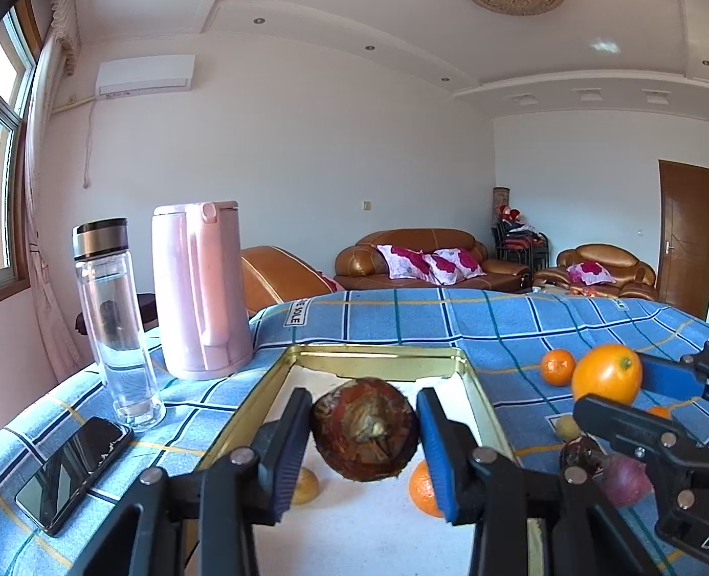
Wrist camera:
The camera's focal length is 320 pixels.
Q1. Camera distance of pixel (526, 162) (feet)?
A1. Around 12.6 ft.

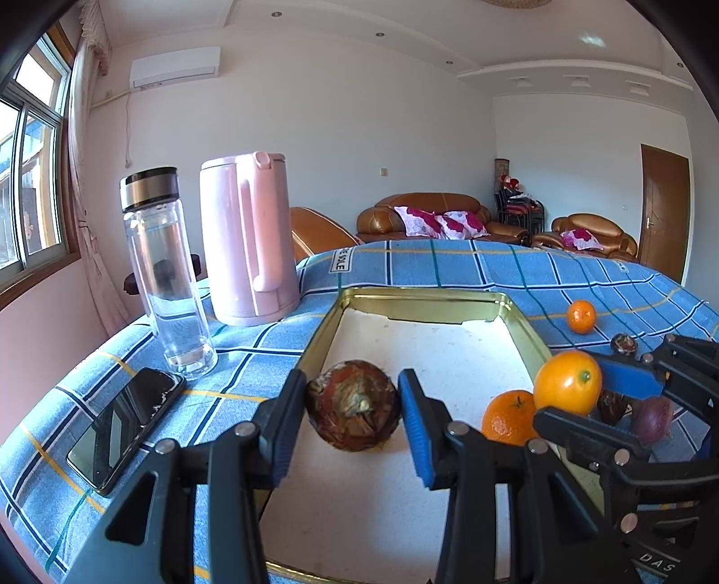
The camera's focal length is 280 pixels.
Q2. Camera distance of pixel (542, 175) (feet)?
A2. Around 10.2 ft.

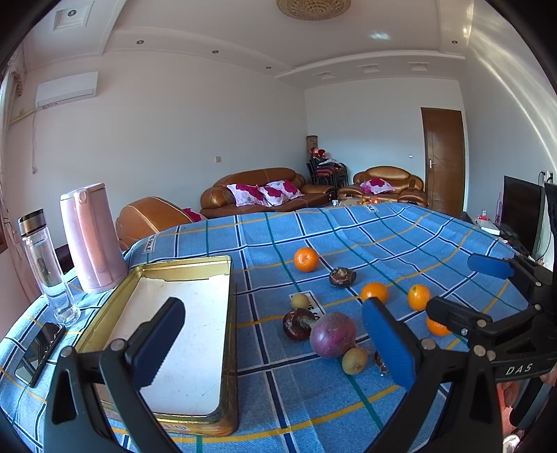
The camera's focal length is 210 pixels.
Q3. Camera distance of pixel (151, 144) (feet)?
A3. Around 6.8 ft.

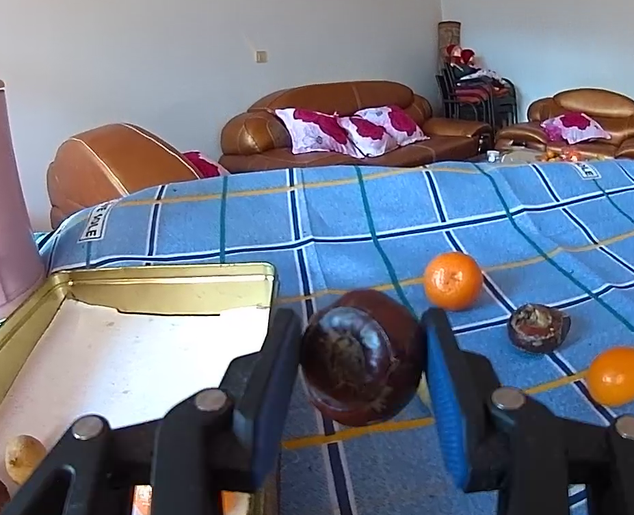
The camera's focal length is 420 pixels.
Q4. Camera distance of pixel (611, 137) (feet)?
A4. Around 8.8 ft.

